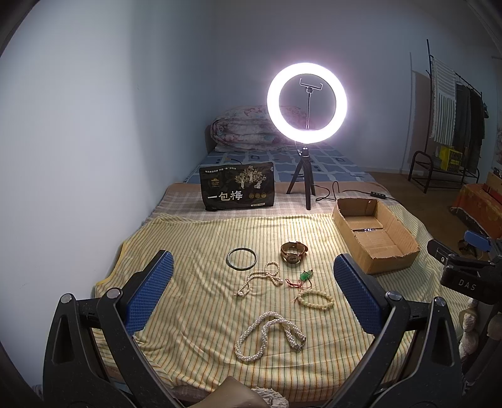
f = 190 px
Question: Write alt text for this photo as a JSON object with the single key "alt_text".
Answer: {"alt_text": "A bed with a striped cloth holding a rope, small accessories, a dark package and an open cardboard box, lit by a ring light."}

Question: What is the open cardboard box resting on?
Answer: The yellow striped cloth

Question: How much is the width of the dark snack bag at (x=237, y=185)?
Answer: 143 mm

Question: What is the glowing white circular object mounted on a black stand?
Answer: It is a ring light on a tripod.

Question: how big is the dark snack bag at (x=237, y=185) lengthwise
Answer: 237 mm

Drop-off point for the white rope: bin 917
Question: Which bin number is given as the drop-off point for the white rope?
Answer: Bin 917

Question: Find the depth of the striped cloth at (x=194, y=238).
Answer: 494 mm

